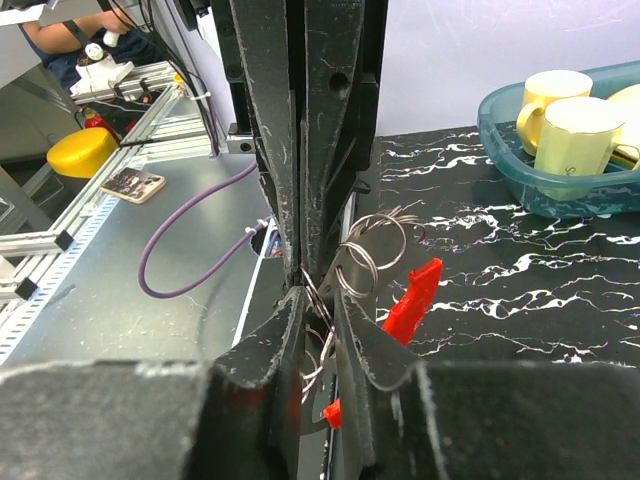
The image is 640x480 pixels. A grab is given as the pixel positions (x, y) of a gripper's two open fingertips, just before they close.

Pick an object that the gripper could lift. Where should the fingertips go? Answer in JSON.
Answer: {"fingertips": [[392, 301], [444, 333]]}

